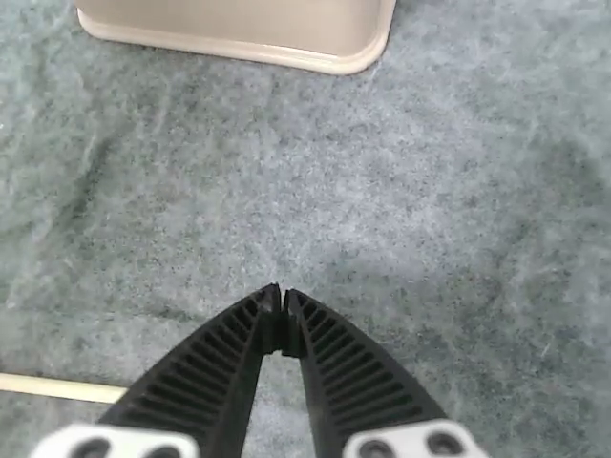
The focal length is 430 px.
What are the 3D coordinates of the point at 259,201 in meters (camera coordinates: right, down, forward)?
(-0.022, -0.011, 0.170)

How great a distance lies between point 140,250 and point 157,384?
0.090m

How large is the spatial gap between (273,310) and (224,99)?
10.4 cm

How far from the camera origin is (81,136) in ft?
0.609

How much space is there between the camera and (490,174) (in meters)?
0.163

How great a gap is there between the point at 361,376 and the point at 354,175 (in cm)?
9.3

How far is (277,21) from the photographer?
167 mm

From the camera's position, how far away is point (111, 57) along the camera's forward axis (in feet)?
0.644

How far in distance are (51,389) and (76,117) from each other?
0.112 meters

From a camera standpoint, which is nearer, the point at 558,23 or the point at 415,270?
the point at 415,270

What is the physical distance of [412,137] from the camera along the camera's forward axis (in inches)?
6.73

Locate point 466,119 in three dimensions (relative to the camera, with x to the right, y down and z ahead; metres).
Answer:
(0.060, -0.043, 0.170)

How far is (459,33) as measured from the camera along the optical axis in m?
0.181

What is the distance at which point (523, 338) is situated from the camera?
0.474 ft

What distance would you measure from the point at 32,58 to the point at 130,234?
0.346ft

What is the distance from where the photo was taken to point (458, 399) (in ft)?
0.464

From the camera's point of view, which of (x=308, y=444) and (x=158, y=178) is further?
(x=158, y=178)

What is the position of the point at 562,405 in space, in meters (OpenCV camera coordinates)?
(0.079, 0.056, 0.138)

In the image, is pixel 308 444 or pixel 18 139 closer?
pixel 308 444

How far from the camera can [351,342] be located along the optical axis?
105 mm

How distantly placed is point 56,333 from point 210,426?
111mm
